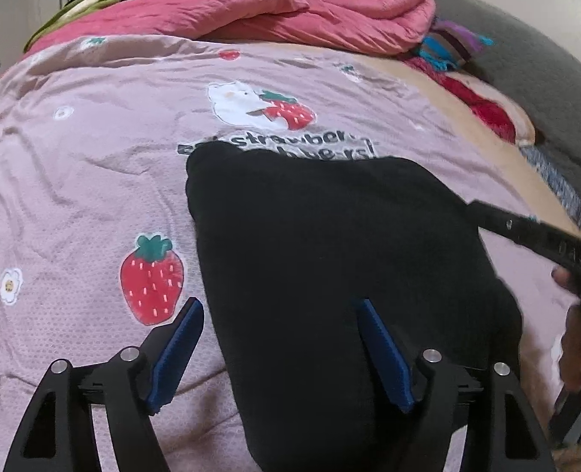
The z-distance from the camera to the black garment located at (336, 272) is 138 millimetres.
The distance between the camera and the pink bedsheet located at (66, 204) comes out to 182 millimetres.
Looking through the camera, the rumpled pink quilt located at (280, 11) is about 605 millimetres away.
